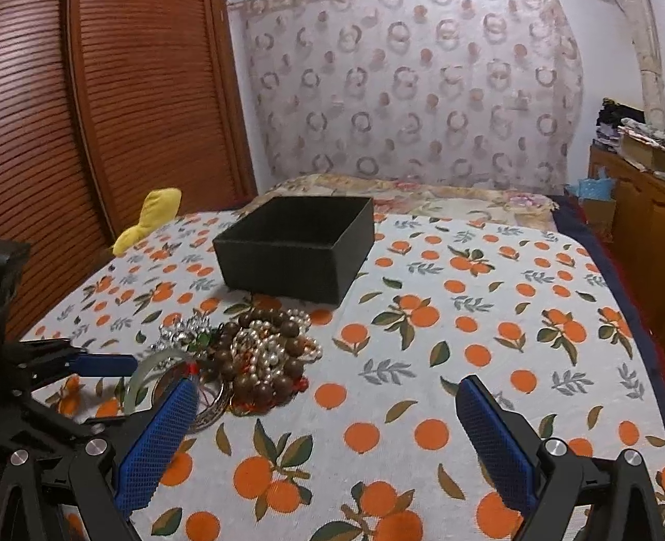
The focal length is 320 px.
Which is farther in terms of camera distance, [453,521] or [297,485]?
[297,485]

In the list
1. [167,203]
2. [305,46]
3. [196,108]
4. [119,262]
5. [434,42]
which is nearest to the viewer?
[119,262]

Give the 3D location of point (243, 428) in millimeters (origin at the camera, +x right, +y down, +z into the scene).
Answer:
(-57, 100, 181)

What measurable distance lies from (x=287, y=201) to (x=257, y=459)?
0.300 metres

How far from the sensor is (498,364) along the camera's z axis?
7.91 inches

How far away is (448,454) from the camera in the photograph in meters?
0.150

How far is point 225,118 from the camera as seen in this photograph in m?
1.279

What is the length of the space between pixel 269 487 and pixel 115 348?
0.711ft

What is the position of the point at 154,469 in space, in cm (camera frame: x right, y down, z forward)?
(-5.2, 5.8, 6.9)

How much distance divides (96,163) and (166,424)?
3.250 ft

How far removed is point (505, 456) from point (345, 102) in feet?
7.434

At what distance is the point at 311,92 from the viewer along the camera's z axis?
2006 millimetres

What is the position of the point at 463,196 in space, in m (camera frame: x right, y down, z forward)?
(0.563, -0.324, 1.268)

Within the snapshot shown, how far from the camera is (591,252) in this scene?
31.50 inches

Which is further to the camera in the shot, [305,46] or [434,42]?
[305,46]

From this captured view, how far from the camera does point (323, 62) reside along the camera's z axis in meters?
1.863

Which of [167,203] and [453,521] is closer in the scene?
[453,521]

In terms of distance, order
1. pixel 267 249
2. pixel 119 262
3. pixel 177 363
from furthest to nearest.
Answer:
1. pixel 119 262
2. pixel 267 249
3. pixel 177 363

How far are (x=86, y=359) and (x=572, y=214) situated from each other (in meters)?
1.502

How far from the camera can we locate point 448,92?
1.733 m

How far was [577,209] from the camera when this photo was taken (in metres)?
1.081

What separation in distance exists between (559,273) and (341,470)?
0.982ft

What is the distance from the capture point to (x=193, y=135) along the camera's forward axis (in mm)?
1128
